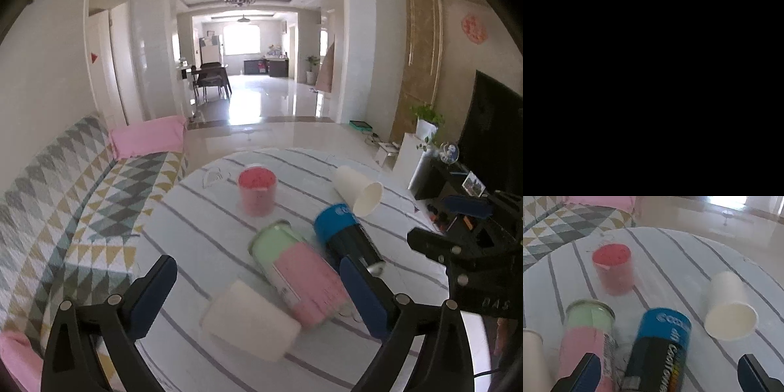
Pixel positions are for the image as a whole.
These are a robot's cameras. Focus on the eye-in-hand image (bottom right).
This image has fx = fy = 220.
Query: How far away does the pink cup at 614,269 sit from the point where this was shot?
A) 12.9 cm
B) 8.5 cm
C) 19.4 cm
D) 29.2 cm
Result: D
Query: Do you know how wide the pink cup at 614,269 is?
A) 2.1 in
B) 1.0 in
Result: A
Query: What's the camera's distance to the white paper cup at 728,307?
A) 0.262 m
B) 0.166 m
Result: A
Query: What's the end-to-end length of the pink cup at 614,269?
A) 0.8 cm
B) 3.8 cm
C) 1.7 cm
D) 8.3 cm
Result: D
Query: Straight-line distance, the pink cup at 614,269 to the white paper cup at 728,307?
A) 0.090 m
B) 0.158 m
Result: B
